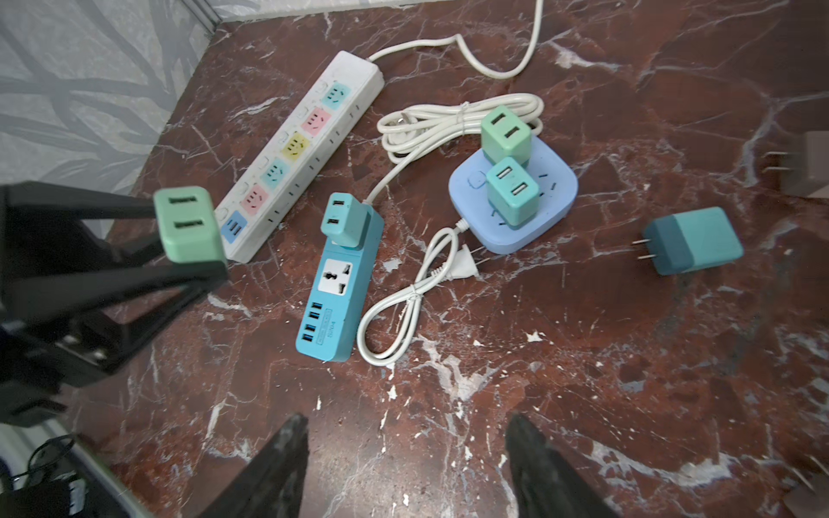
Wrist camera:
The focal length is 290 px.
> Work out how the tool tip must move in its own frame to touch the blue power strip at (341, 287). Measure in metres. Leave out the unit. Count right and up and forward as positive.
(-0.062, -0.076, 0.204)
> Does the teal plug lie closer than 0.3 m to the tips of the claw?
yes
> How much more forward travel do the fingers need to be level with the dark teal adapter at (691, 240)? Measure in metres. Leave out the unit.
0.143
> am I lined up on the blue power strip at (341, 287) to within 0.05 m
no
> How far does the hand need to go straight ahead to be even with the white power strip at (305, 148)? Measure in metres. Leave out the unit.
0.342
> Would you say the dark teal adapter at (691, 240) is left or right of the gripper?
right
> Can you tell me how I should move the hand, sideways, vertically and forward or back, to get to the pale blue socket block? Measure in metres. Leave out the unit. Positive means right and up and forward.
(0.137, 0.017, 0.196)
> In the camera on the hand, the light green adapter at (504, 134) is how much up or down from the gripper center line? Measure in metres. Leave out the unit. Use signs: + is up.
0.066
